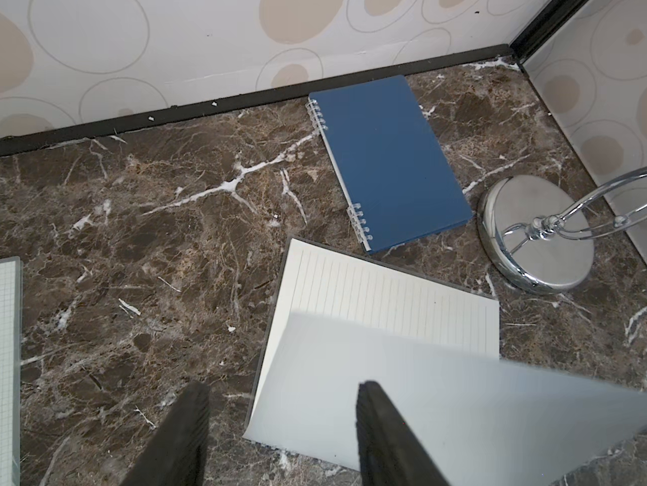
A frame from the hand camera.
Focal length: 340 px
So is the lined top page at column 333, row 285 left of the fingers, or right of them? right
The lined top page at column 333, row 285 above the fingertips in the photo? yes
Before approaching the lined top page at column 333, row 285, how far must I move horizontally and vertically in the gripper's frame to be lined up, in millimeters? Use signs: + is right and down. 58, 152
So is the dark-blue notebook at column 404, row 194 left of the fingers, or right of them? right
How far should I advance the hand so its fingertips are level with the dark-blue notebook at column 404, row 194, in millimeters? 321
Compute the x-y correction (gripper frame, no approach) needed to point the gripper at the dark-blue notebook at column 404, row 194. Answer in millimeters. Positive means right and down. 152, 87
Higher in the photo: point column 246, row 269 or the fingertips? point column 246, row 269
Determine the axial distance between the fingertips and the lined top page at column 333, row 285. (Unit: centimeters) 23.8
